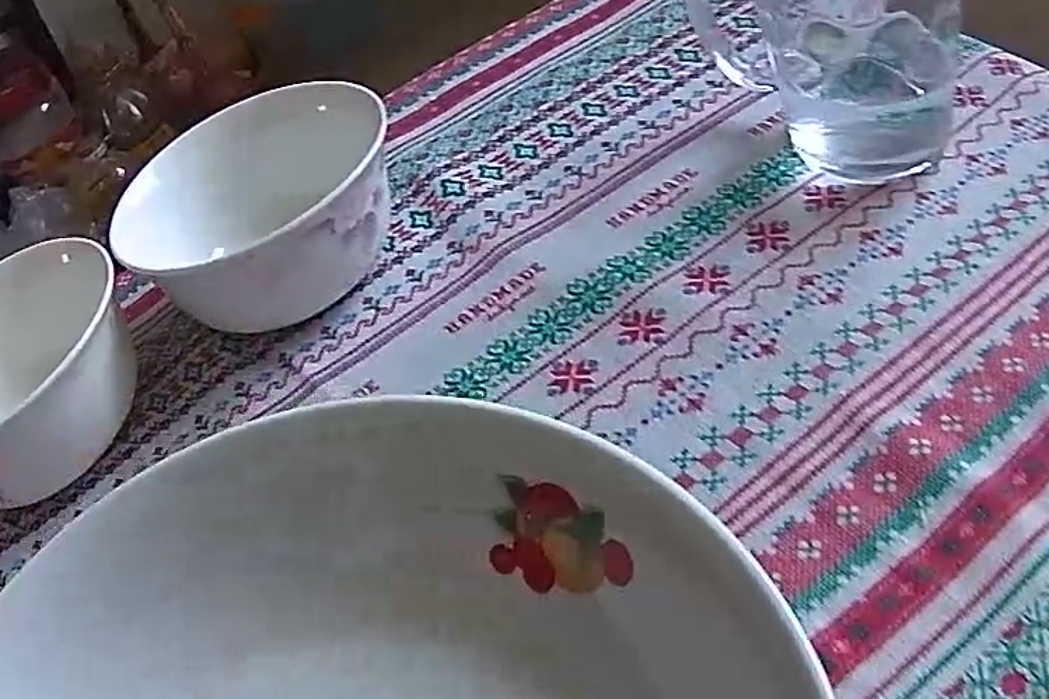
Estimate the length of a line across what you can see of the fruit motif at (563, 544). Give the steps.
True size: about 1.4 cm
Edge pixels: (557, 587), (571, 494)
Size in pixels = sqrt((571 - 557)^2 + (587 - 494)^2) = 94 px
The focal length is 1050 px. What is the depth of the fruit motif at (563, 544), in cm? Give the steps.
Depth = focal length * true size / size in pixels = 1050 * 1.4 / 94 = 15.6 cm
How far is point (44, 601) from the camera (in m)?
0.167
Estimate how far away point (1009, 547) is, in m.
0.254
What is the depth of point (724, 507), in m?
0.283
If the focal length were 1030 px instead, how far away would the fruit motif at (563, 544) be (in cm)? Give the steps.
Depth = focal length * true size / size in pixels = 1030 * 1.4 / 94 = 15.3 cm
